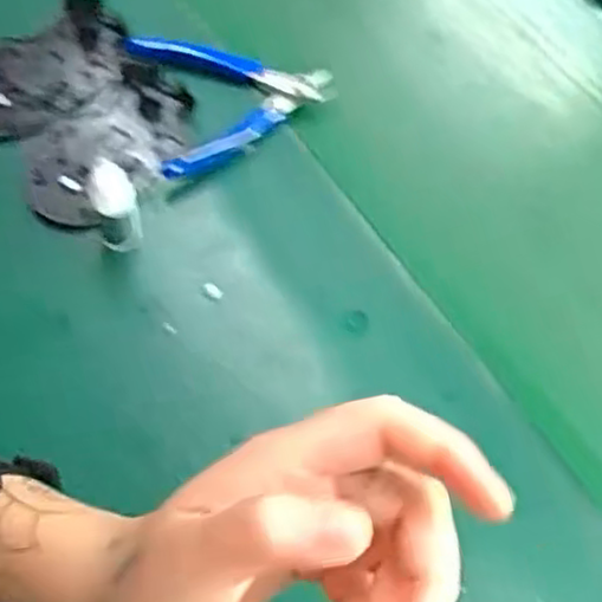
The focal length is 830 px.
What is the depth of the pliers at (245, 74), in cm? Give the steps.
Opposite edges: (125, 44), (331, 82)
Actual size parallel to the image plane ≈ 13.1 cm
Apparent size = √((331 − 125)² + (82 − 44)²) = 209 px
Distance = focal length × actual size / apparent size = 830 × 13.1 / 209 = 52.0 cm
